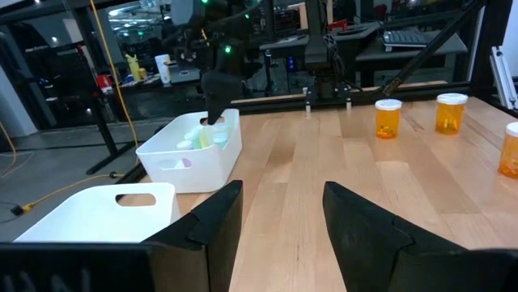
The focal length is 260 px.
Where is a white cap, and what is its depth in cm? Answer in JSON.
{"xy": [385, 105], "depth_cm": 49.4}
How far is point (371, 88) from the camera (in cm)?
78.1
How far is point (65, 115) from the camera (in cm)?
375.3
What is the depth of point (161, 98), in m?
3.256
